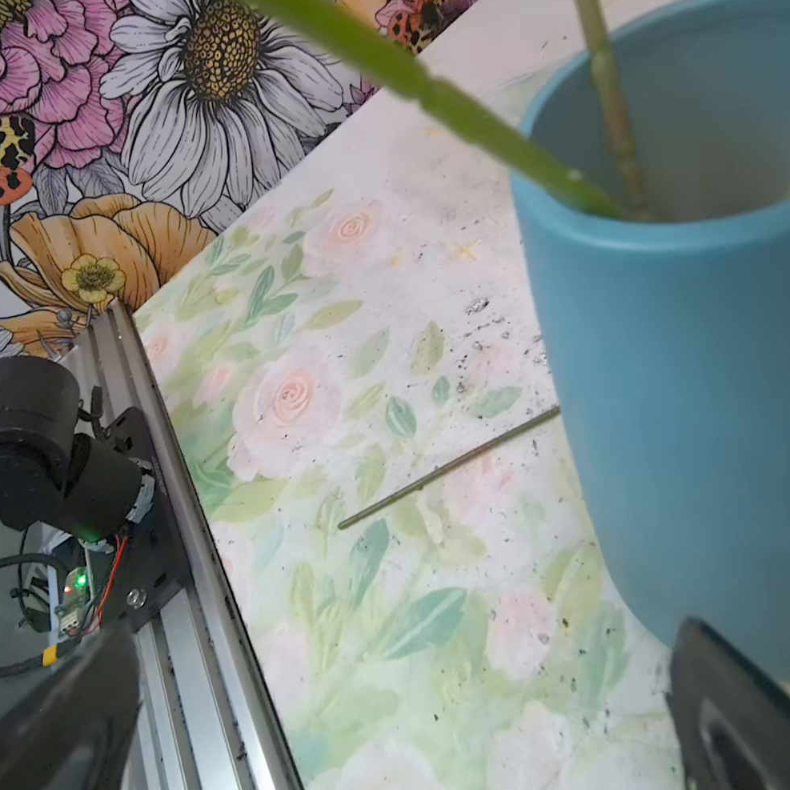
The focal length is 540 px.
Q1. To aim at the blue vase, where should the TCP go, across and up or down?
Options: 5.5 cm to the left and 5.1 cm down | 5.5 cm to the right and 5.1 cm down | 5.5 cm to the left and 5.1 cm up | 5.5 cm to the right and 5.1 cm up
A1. 5.5 cm to the right and 5.1 cm up

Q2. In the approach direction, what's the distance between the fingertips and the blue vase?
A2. 1.5 cm

